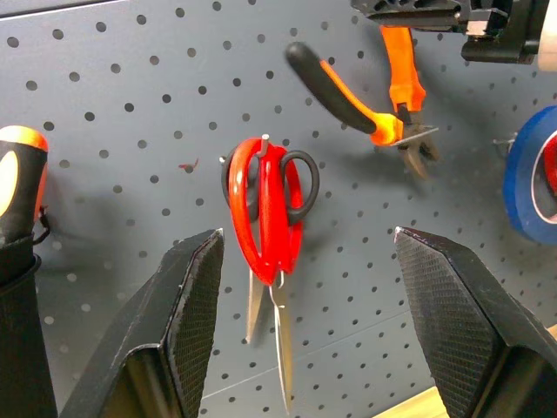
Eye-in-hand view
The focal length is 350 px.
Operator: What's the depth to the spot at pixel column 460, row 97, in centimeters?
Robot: 28.9 centimeters, roughly.
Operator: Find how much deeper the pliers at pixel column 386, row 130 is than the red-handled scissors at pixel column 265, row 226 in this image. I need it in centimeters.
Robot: By about 3.2 centimeters.
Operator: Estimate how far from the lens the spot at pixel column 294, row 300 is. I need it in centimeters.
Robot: Looks like 28.8 centimeters.
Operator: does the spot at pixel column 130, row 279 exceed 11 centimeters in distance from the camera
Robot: yes
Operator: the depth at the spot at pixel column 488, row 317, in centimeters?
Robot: Depth: 6.3 centimeters.
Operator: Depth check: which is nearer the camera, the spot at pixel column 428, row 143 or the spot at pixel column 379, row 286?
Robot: The spot at pixel column 428, row 143 is closer to the camera.
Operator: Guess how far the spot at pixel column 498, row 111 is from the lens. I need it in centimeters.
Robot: The camera is 30.3 centimeters from the spot at pixel column 498, row 111.
